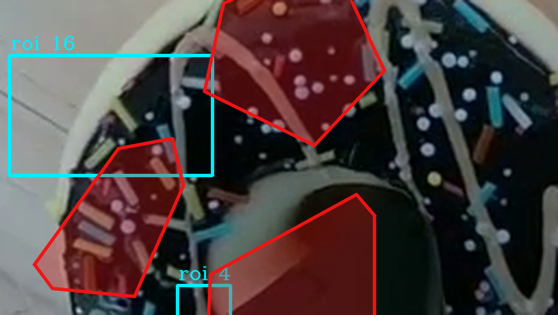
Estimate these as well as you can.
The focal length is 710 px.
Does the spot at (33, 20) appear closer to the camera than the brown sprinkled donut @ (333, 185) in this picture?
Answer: nope
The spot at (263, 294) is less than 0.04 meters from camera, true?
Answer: nope
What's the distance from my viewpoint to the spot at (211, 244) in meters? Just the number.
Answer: 0.094
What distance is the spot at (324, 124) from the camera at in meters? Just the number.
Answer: 0.087
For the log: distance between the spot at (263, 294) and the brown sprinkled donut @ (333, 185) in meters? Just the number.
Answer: 0.023
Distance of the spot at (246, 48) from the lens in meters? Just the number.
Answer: 0.087
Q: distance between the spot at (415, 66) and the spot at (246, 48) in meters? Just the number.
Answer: 0.020
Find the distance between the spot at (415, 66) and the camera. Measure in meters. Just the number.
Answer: 0.082
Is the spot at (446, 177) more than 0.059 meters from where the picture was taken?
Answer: yep
